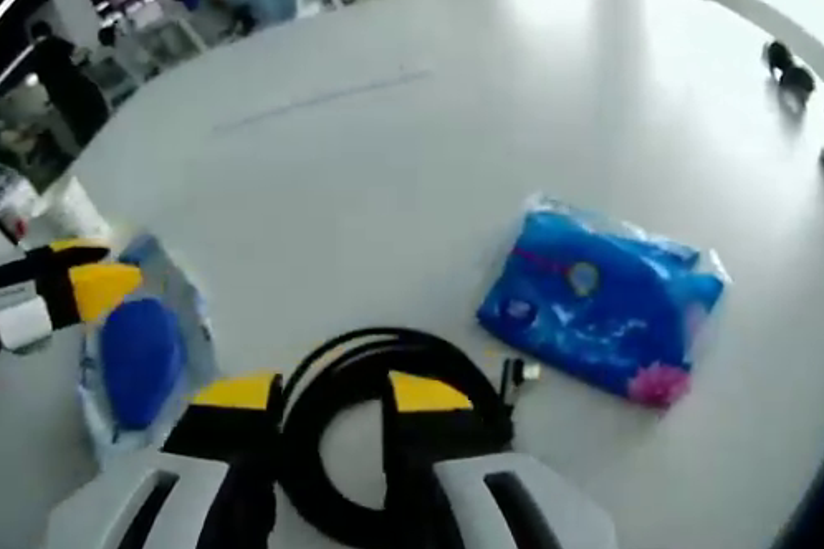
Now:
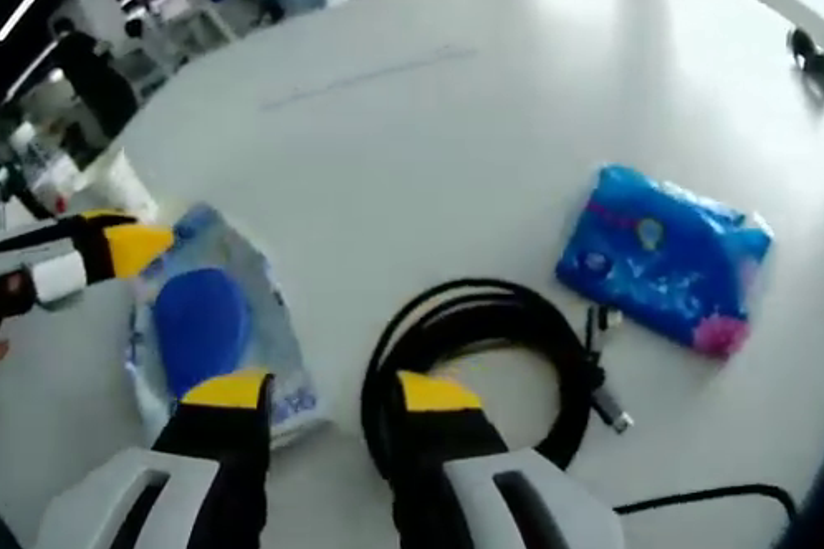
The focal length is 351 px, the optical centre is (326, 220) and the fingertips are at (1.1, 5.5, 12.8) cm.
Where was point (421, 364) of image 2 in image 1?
[327, 411]
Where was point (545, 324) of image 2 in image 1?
[454, 376]
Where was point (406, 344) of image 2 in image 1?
[314, 389]
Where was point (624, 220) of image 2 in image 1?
[555, 265]
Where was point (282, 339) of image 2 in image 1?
[208, 374]
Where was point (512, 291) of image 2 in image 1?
[424, 339]
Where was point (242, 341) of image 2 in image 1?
[173, 373]
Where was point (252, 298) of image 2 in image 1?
[184, 331]
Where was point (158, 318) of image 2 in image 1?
[104, 345]
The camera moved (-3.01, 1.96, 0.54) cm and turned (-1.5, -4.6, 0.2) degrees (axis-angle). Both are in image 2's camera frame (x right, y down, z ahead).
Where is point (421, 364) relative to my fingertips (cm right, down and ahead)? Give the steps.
Match in image 1: (327, 411)
Lens distortion: too large to triangulate
Depth by eye ≈ 15.2 cm
Right of the camera ≈ 4.5 cm
Down from the camera ≈ 6.8 cm
Offset = (right, down, depth) - fingertips = (4.5, 6.8, 15.2) - (1.1, 5.5, 12.8) = (3.4, 1.3, 2.4) cm
Is that point where the fingertips would close? no
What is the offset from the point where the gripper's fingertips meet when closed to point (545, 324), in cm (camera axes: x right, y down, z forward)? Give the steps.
Match in image 1: (454, 376)
Lens distortion: too large to triangulate
Depth by eye ≈ 13.6 cm
Right of the camera ≈ 10.3 cm
Down from the camera ≈ 4.9 cm
Offset = (right, down, depth) - fingertips = (10.3, 4.9, 13.6) - (1.1, 5.5, 12.8) = (9.2, -0.6, 0.8) cm
Is that point where the fingertips would close? no
